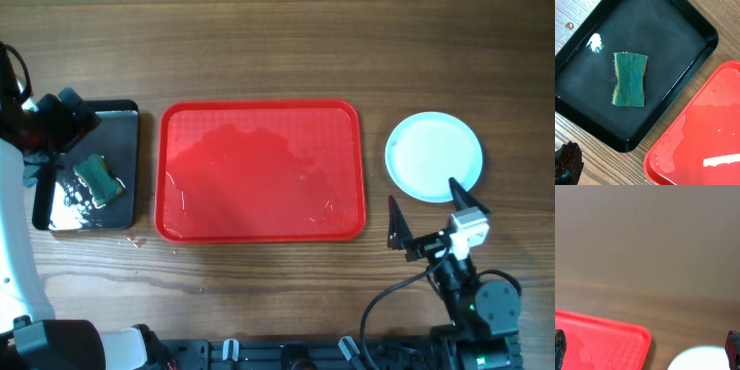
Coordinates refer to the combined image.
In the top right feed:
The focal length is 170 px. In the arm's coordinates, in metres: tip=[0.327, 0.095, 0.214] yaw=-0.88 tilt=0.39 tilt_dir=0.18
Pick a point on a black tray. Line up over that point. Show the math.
Black tray: at (623, 126)
Spot straight below the gripper: (641, 97)
Error right in the picture ≈ -0.033 m
Error up in the picture ≈ -0.057 m
Picture right, in the arm's axes = (cos(yaw), sin(yaw)) = (cos(-0.88), sin(-0.88)) = (0.637, -0.771)
Picture up, in the arm's axes = (-sin(yaw), cos(yaw)) = (0.771, 0.637)
Move = error right × picture right + error up × picture up = -0.033 × (0.637, -0.771) + (-0.057) × (0.771, 0.637) = (-0.065, -0.011) m
New position = tip + move = (0.327, 0.095) + (-0.065, -0.011) = (0.262, 0.084) m
Length of the move = √((-0.065)² + (-0.011)²) = 0.066 m
Lined up already (within 0.02 m)? 0.066 ≥ 0.02, so no
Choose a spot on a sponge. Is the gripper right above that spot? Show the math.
Sponge: at (629, 79)
Spot straight below the gripper: (641, 97)
Error right in the picture ≈ -0.019 m
Error up in the picture ≈ 0.033 m
Picture right, in the arm's axes = (cos(yaw), sin(yaw)) = (cos(-0.88), sin(-0.88)) = (0.637, -0.771)
Picture up, in the arm's axes = (-sin(yaw), cos(yaw)) = (0.771, 0.637)
Move = error right × picture right + error up × picture up = -0.019 × (0.637, -0.771) + 0.033 × (0.771, 0.637) = (0.013, 0.036) m
New position = tip + move = (0.327, 0.095) + (0.013, 0.036) = (0.340, 0.131) m
Length of the move = √(0.013² + 0.036²) = 0.038 m
Lined up (within 0.02 m)? 0.038 ≥ 0.02, so no
